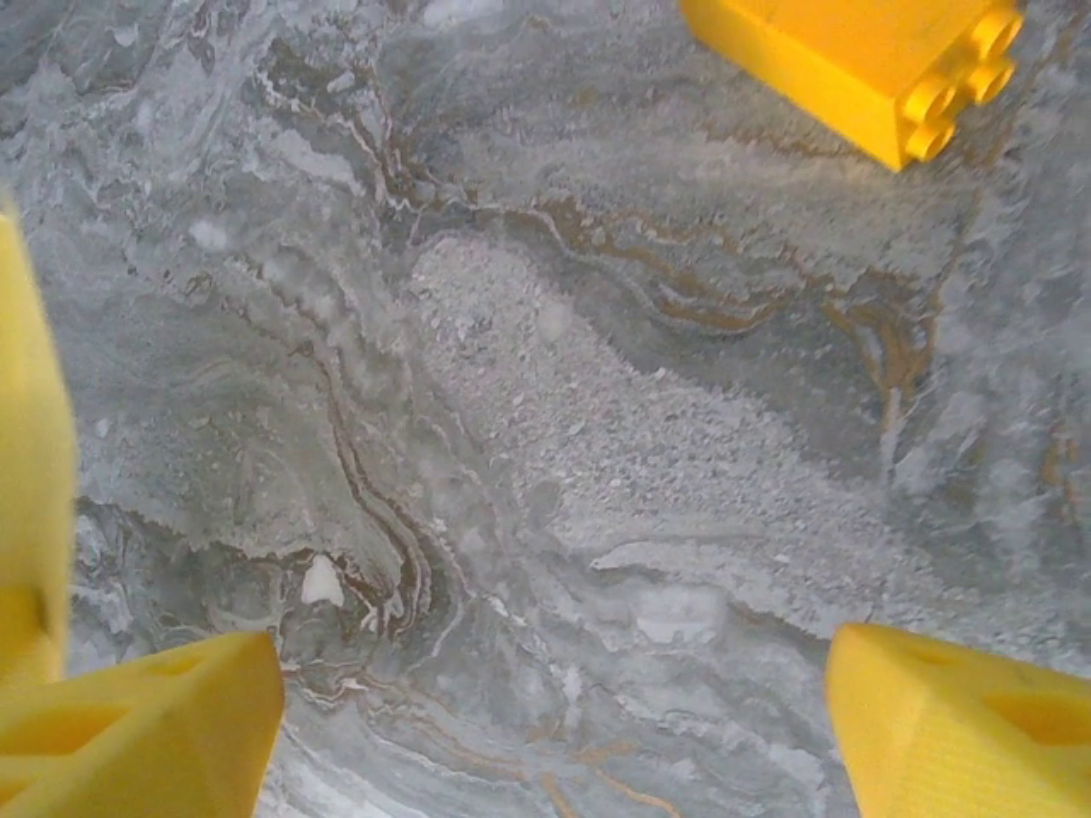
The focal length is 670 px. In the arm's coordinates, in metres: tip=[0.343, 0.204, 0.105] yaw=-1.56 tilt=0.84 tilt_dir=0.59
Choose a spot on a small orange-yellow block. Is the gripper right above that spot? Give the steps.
Small orange-yellow block: pixel (883, 69)
Spot straight below the gripper: (736, 617)
Offset right in the image ≈ 0.051 m
Offset up in the image ≈ 0.112 m
Image right, in the arm's axes = (cos(yaw), sin(yaw)) = (cos(-1.56), sin(-1.56)) = (0.011, -1.000)
Image up, in the arm's axes = (-sin(yaw), cos(yaw)) = (1.000, 0.011)
Move = offset right × image right + offset up × image up = 0.051 × (0.011, -1.000) + 0.112 × (1.000, 0.011) = (0.113, -0.050) m
Goal = tip + move = (0.343, 0.204) + (0.113, -0.050) = (0.456, 0.154) m
Distance to move = √(0.113² + (-0.050)²) = 0.124 m
Lined up (within 0.02 m)? 0.124 ≥ 0.02, so no
